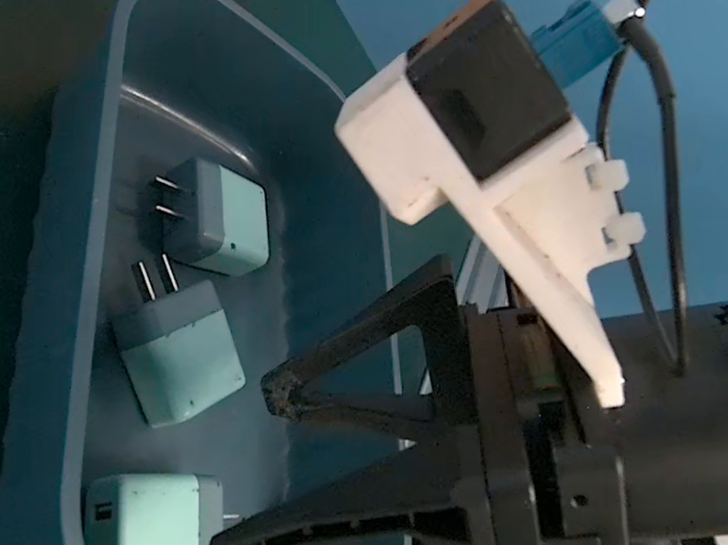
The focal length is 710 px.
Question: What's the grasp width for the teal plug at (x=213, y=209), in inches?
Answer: 1.8 in

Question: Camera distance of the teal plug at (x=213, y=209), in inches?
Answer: 12.3 in

